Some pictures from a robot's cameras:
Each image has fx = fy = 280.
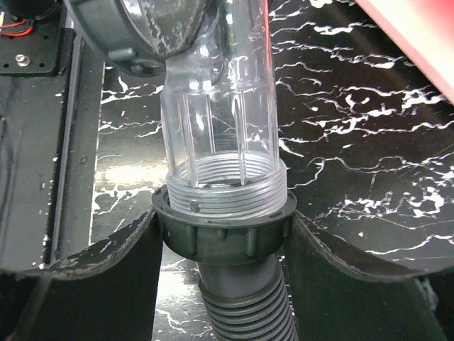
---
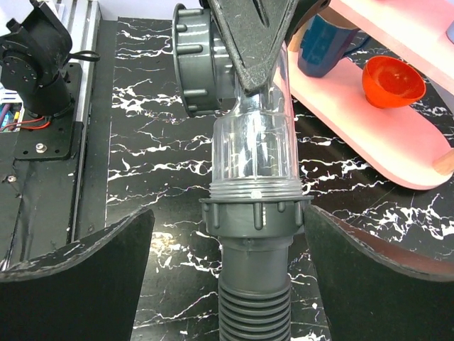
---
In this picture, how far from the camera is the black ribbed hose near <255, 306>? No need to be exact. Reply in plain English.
The black ribbed hose near <255, 306> sits about 15 cm away.
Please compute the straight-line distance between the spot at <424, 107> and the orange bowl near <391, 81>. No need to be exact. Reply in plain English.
My estimate is 15 cm.
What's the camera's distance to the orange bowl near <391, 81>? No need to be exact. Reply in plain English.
Maybe 52 cm.
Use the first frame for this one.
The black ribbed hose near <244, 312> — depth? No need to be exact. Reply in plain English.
Maybe 13 cm.
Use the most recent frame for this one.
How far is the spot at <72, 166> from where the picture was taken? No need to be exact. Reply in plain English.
Estimated at 39 cm.
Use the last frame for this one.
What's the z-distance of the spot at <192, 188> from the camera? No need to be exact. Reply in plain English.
The camera is 41 cm from the spot at <192, 188>.
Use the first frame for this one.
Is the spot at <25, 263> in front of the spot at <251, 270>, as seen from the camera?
no
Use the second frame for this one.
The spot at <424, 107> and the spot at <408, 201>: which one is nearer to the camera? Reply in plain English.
The spot at <408, 201>.
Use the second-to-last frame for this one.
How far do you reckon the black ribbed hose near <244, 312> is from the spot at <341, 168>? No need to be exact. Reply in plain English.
Estimated: 24 cm.
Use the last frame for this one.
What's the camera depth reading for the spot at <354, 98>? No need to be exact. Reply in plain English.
Approximately 53 cm.
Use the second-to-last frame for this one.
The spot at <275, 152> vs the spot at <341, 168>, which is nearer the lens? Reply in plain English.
Closer: the spot at <275, 152>
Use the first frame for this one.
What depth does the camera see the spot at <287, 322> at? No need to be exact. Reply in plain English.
Its depth is about 14 cm.
